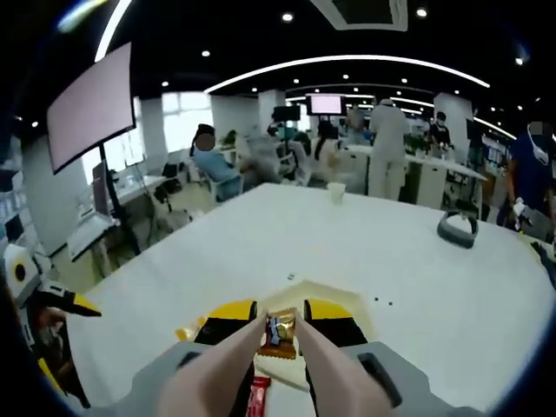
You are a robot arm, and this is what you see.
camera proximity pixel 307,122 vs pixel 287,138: Pixel 287,138
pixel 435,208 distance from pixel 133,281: 3.02 m
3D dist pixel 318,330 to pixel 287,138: 3.78 m
